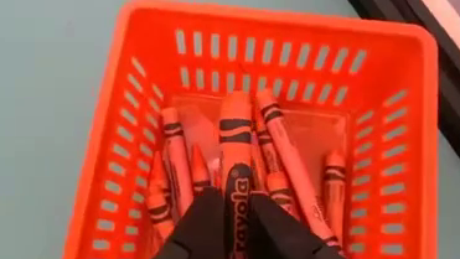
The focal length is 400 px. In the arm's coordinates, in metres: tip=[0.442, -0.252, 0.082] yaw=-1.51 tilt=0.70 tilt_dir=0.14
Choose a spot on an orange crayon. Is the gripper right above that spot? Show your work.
Orange crayon: pixel (236, 186)
Going straight down, the gripper lands at: (234, 240)
Gap right in the picture ≈ -0.001 m
Gap up in the picture ≈ 0.005 m
Picture right, in the arm's axes = (cos(yaw), sin(yaw)) = (cos(-1.51), sin(-1.51)) = (0.061, -0.998)
Picture up, in the arm's axes = (-sin(yaw), cos(yaw)) = (0.998, 0.061)
Move = gap right × picture right + gap up × picture up = -0.001 × (0.061, -0.998) + 0.005 × (0.998, 0.061) = (0.005, 0.001) m
Goal = tip + move = (0.442, -0.252) + (0.005, 0.001) = (0.447, -0.251) m
Length of the move = √(0.005² + 0.001²) = 0.005 m
Lined up (within 0.02 m)? 0.005 < 0.02, so yes
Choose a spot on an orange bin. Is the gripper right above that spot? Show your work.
Orange bin: pixel (128, 79)
Going straight down, the gripper lands at: (234, 240)
Gap right in the picture ≈ -0.039 m
Gap up in the picture ≈ 0.055 m
Picture right, in the arm's axes = (cos(yaw), sin(yaw)) = (cos(-1.51), sin(-1.51)) = (0.061, -0.998)
Picture up, in the arm's axes = (-sin(yaw), cos(yaw)) = (0.998, 0.061)
Move = gap right × picture right + gap up × picture up = -0.039 × (0.061, -0.998) + 0.055 × (0.998, 0.061) = (0.053, 0.042) m
Goal = tip + move = (0.442, -0.252) + (0.053, 0.042) = (0.495, -0.210) m
Length of the move = √(0.053² + 0.042²) = 0.068 m
Lined up (within 0.02 m)? 0.068 ≥ 0.02, so no
